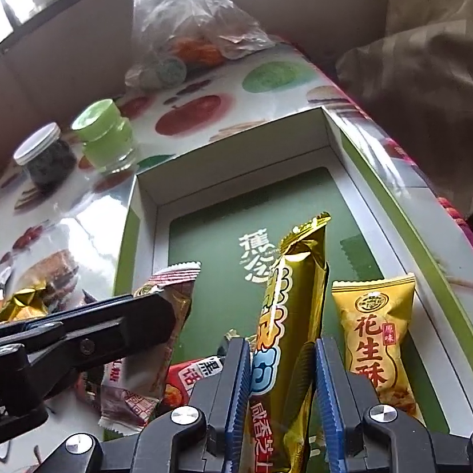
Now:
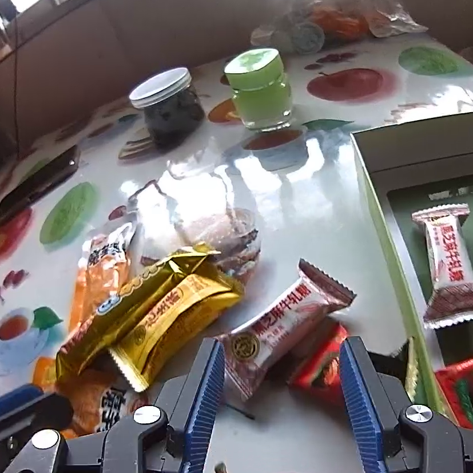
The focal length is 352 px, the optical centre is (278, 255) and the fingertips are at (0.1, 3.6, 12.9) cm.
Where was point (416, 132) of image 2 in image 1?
[194, 161]
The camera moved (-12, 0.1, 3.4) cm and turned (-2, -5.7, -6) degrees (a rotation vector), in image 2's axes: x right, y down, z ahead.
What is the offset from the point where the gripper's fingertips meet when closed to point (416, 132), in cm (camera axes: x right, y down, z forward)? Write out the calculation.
In image 1: (194, 161)
Lens distortion: too large to triangulate
Estimated depth ≈ 21.1 cm
Right of the camera ≈ 9.1 cm
Down from the camera ≈ -8.1 cm
Offset = (right, down, depth) - fingertips = (9.1, -8.1, 21.1) - (0.1, 3.6, 12.9) = (9.0, -11.7, 8.2) cm
Would closing now pinch that exact spot? no
